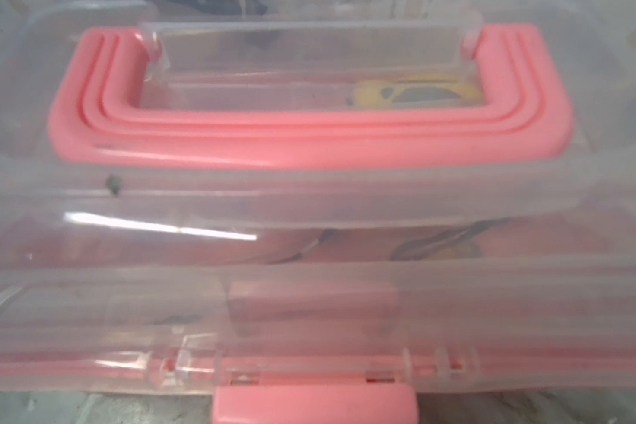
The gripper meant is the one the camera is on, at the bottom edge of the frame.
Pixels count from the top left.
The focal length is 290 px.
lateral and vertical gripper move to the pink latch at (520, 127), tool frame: right 4 centimetres and up 8 centimetres
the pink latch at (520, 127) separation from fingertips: 9 centimetres
